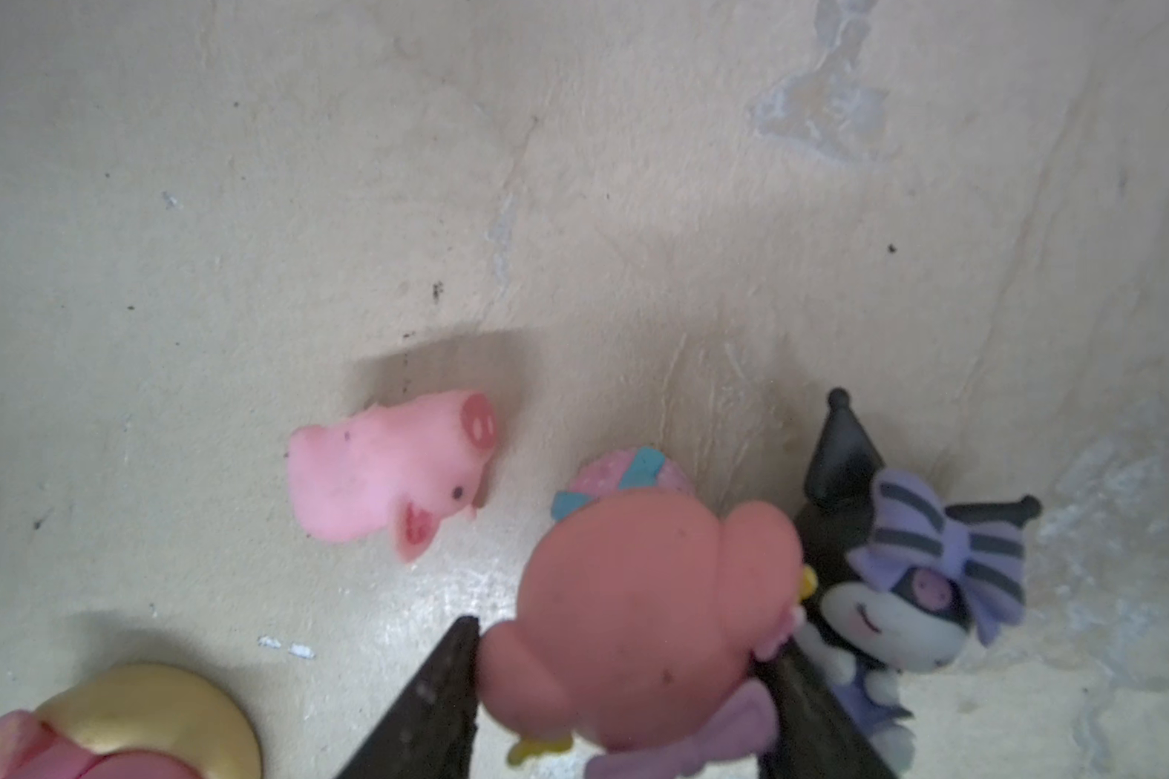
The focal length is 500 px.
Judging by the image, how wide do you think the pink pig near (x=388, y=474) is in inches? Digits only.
1.2
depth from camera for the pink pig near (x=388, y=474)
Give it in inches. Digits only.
4.0
